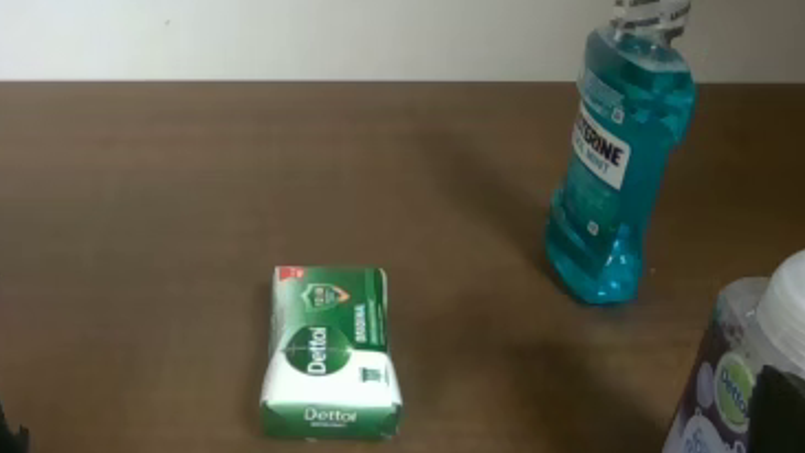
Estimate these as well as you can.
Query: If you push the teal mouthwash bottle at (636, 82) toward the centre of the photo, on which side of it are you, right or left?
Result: Right.
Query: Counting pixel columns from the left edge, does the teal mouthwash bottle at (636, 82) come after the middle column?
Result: Yes.
